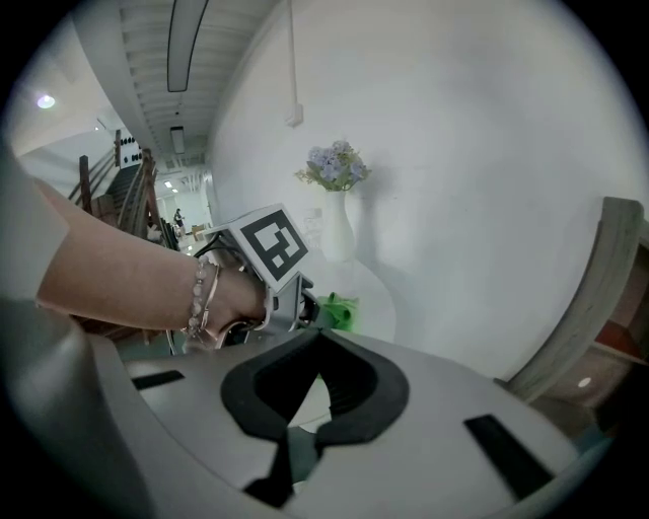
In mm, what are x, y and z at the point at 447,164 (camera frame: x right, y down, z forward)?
(311, -224, 281)

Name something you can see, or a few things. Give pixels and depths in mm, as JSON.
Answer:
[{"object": "cloth", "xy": [339, 309], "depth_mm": 220}]

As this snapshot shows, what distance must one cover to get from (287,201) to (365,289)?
676 mm

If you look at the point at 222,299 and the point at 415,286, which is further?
the point at 415,286

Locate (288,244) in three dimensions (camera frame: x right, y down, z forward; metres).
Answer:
(-0.030, -0.010, 0.139)

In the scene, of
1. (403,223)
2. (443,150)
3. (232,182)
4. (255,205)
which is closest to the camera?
(443,150)

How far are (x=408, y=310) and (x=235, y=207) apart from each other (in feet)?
6.364

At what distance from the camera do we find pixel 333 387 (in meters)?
0.083

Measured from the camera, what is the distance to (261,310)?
12.1 centimetres

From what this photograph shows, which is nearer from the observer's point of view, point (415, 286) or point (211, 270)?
point (211, 270)

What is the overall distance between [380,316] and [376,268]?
293mm

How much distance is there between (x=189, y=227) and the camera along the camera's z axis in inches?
157.97

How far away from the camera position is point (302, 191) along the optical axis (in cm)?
69.8

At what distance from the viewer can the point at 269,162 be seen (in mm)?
844

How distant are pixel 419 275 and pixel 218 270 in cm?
49.4

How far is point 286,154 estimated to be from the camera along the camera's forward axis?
2.305ft

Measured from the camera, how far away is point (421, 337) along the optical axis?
453 mm

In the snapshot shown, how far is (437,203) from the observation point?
0.332 metres
